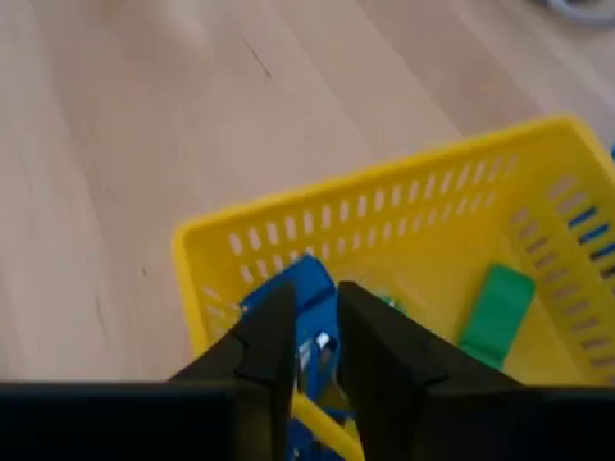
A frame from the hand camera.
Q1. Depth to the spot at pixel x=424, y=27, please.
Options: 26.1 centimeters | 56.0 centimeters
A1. 26.1 centimeters

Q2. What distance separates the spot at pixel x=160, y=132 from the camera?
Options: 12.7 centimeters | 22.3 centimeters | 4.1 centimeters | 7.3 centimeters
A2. 22.3 centimeters

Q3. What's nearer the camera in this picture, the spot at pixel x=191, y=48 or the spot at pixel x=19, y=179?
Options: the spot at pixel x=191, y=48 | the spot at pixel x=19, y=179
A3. the spot at pixel x=19, y=179

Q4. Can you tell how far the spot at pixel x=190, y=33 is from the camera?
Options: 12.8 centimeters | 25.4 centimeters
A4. 25.4 centimeters

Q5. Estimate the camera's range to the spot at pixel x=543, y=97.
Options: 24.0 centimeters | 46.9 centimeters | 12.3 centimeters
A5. 24.0 centimeters

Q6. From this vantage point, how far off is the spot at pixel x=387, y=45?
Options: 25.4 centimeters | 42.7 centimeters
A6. 25.4 centimeters

